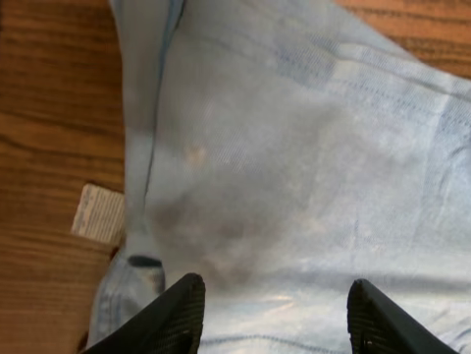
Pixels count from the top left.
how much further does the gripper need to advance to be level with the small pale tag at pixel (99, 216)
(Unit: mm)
I'd say 52 millimetres.

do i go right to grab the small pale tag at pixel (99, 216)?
no

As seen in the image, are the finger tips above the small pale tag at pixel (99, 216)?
No.

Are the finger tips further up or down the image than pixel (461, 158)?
The finger tips are further down in the image.

